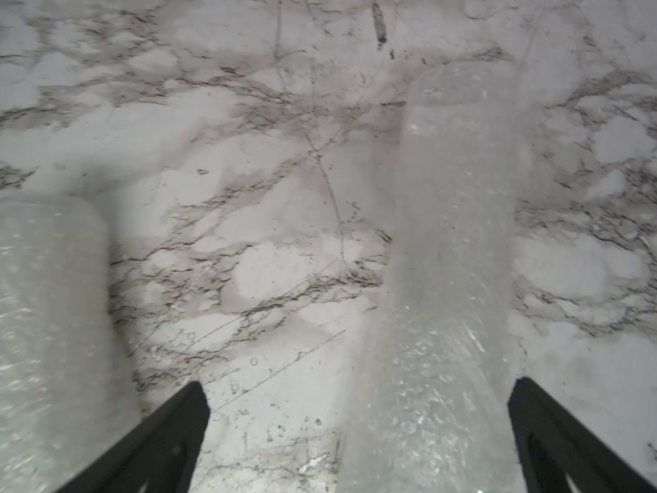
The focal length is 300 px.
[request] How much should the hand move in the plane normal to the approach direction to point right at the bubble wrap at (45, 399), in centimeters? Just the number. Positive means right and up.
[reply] [-18.0, -7.1]
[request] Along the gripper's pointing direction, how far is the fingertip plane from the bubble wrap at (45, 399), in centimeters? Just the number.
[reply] 5.1
